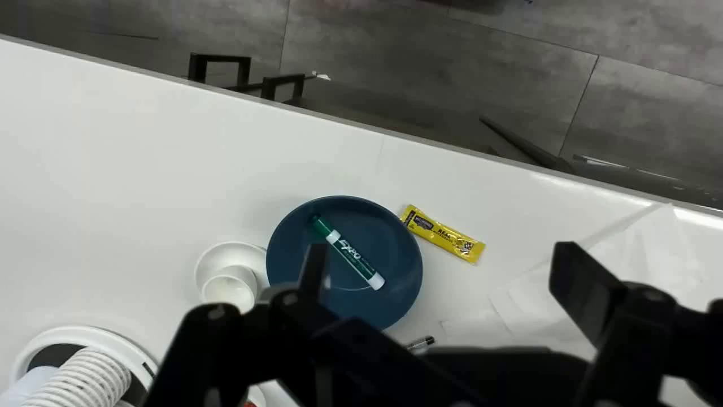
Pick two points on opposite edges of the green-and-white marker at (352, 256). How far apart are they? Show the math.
Actual size ~ 12.2 cm
Endpoints: (314, 218), (382, 287)
Size in the image = sqrt((382 - 314)**2 + (287 - 218)**2) = 97 px
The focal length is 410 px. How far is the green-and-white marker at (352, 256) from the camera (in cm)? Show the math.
Distance = focal length * actual size / size in the image = 410 * 12.2 / 97 = 51.6 cm
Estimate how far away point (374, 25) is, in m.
1.286
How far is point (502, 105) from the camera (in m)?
1.333
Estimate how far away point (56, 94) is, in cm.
49.0
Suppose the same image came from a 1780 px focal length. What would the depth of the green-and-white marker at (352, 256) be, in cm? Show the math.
Distance = focal length * actual size / size in the image = 1780 * 12.2 / 97 = 223.9 cm
